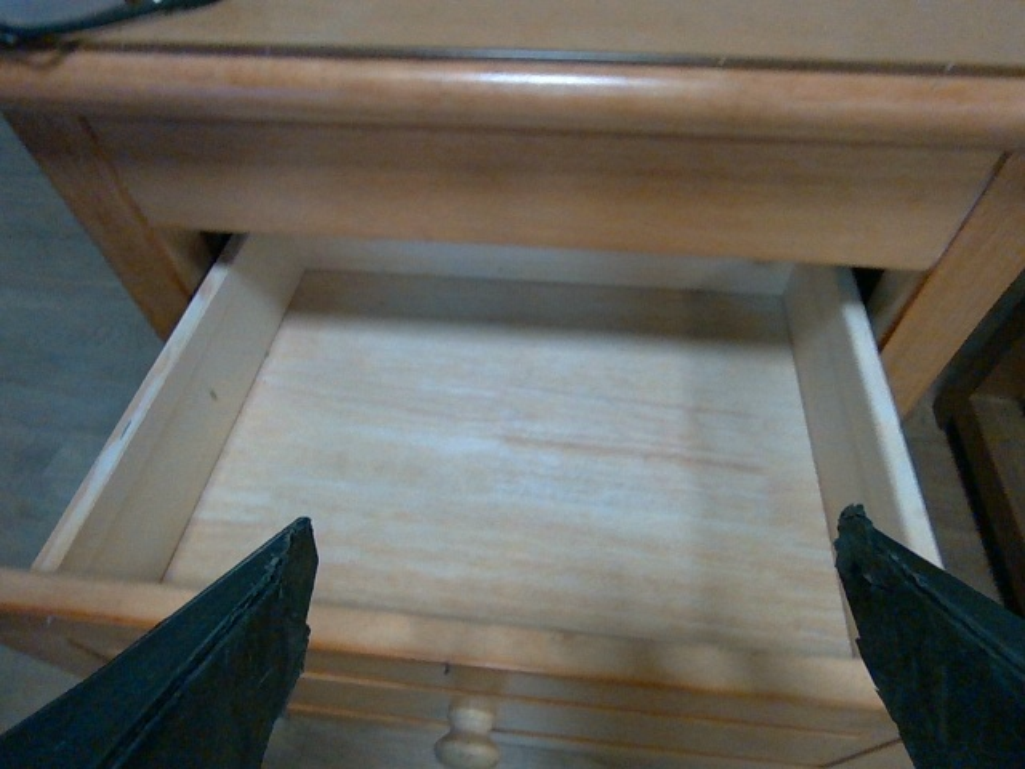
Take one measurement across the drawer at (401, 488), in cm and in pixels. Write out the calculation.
Physical size ≈ 35.3 cm
Edges: (94, 465), (929, 528)
Apparent size = √((929 − 94)² + (528 − 465)²) = 837 px
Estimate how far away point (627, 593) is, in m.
0.31
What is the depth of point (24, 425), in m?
0.78
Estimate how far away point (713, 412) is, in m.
0.38
